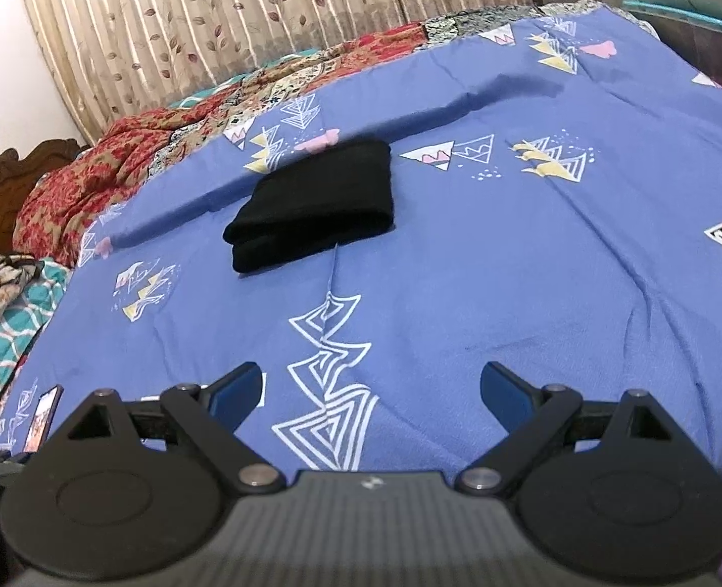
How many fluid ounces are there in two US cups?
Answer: 16 fluid ounces
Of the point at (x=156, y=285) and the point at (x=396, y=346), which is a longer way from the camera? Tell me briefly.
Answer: The point at (x=156, y=285).
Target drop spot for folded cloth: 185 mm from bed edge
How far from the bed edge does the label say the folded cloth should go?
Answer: The label says it should go 185 mm from the bed edge.
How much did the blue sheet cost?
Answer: I can't tell what the sheet cost from a photo.
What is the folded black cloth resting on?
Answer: The folded black cloth is resting on a blue patterned bedsheet.
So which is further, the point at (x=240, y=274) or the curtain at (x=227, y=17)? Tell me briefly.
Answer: The curtain at (x=227, y=17).
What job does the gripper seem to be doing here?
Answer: Folding or handling a black cloth
